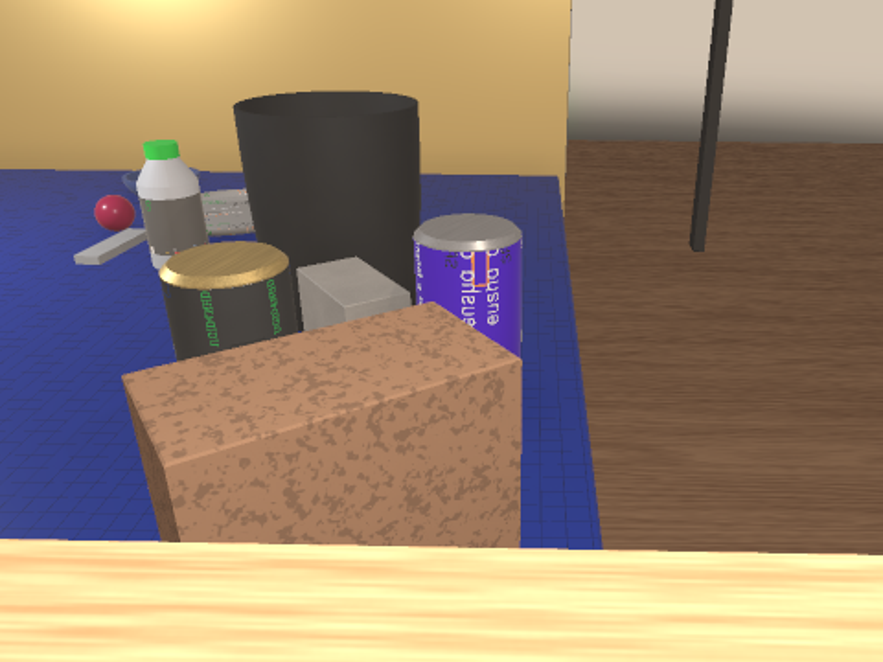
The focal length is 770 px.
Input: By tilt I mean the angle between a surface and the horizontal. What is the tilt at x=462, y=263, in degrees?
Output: 90
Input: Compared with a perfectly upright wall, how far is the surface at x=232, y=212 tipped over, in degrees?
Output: 90
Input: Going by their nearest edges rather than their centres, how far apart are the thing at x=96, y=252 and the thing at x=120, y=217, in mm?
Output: 10
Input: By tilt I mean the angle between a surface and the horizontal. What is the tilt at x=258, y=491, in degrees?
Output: 90
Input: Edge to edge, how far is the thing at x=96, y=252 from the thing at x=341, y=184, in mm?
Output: 220
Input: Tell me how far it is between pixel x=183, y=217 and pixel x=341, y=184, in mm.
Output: 257
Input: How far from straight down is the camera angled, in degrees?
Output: 66
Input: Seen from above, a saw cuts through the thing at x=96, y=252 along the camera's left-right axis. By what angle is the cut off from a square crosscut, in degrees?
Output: 14
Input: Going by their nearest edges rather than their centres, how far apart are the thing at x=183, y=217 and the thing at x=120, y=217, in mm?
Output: 102
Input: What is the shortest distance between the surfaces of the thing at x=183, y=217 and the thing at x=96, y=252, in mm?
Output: 47
